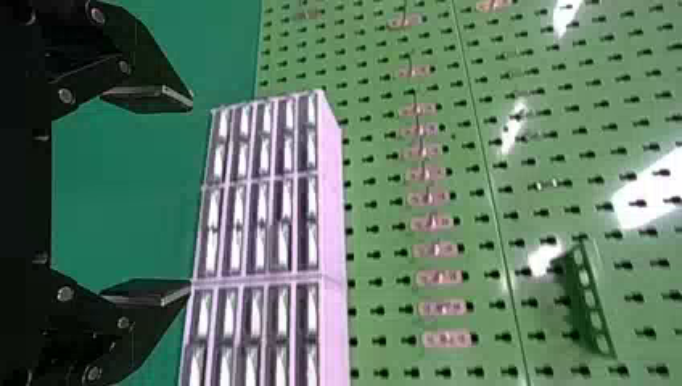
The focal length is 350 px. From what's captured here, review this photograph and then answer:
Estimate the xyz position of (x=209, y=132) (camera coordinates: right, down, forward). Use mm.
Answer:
(-246, -118, 643)

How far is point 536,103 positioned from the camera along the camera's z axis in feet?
2.206

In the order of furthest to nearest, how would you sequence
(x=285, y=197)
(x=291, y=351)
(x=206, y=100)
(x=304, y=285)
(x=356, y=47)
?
(x=356, y=47) → (x=206, y=100) → (x=285, y=197) → (x=304, y=285) → (x=291, y=351)

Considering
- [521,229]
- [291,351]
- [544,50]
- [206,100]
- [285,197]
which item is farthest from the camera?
[544,50]

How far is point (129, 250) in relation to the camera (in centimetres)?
45.8

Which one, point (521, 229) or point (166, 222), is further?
point (521, 229)

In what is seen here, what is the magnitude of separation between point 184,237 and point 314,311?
0.806 feet

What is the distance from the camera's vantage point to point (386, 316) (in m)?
0.600

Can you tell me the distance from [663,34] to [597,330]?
23.16 inches

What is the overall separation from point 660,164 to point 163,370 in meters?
0.848

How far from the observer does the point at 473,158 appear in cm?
66.3

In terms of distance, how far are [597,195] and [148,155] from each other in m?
0.724

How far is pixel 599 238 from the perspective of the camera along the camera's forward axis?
1.853 ft

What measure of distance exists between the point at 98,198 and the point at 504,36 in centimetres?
80.1

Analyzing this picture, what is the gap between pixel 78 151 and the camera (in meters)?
0.395

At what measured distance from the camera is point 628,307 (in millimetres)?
523

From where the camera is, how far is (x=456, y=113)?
706 millimetres

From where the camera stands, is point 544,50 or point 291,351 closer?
point 291,351

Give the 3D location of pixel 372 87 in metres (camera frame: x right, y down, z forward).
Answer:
(0.067, -0.243, 0.777)

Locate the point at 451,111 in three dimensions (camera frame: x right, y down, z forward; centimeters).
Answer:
(22.2, -17.3, 70.9)

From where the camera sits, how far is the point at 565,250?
572 millimetres

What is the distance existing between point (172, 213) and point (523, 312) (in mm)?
578

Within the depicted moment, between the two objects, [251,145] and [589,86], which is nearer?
[251,145]
